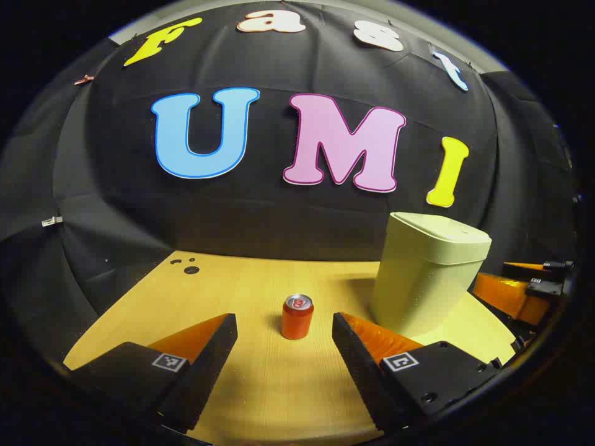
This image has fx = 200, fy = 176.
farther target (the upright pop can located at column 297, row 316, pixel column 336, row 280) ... pixel column 336, row 280
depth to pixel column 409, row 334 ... 322 mm
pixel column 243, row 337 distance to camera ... 347 mm
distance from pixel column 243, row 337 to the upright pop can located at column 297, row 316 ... 139 mm
